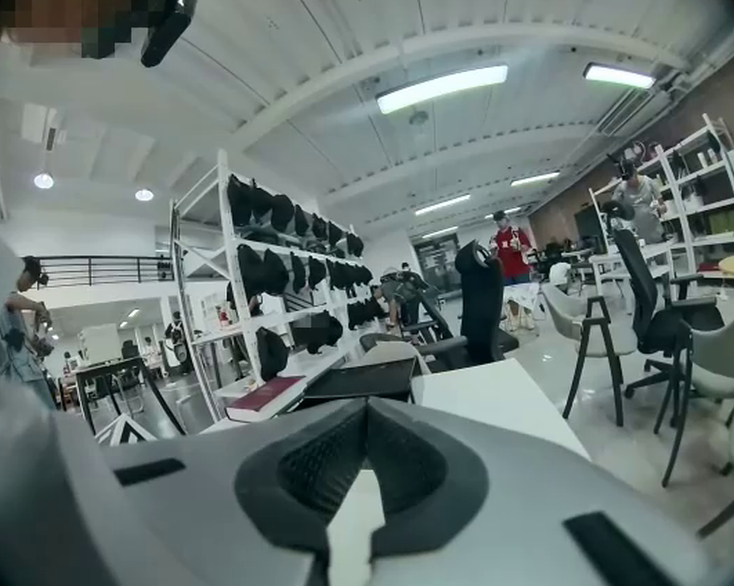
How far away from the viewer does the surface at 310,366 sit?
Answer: 123.3 cm
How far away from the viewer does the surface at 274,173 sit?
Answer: 233.4 cm
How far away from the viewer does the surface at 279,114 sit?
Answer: 138.5 cm
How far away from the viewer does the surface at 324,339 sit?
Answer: 128.5 cm
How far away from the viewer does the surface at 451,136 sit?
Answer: 237.6 cm
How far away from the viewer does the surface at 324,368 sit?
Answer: 129.1 cm
